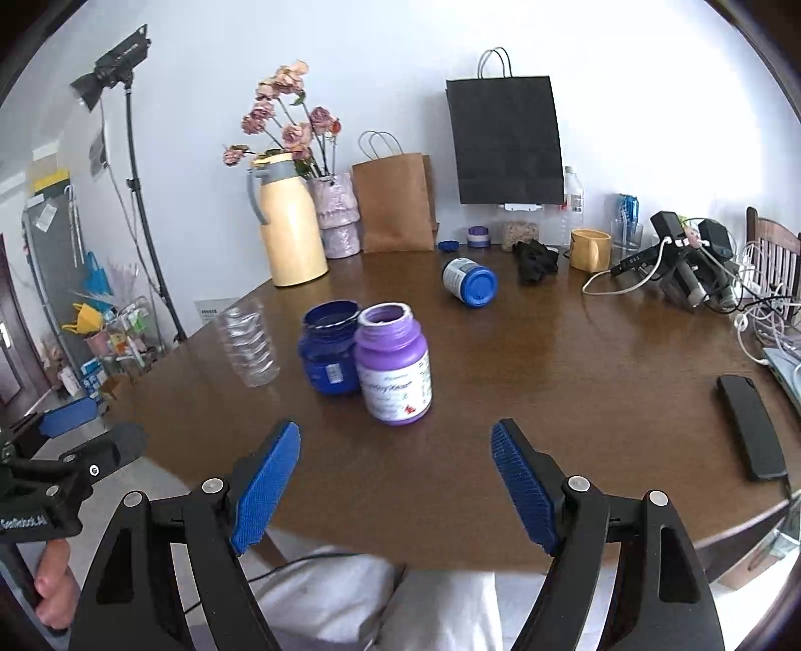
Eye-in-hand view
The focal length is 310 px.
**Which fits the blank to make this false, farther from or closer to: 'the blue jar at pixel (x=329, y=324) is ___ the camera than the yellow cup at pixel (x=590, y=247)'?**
Farther from

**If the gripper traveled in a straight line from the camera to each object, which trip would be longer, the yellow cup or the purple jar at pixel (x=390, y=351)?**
The yellow cup

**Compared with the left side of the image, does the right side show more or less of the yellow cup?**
More

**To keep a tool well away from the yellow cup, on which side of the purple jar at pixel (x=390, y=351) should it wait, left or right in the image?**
Left

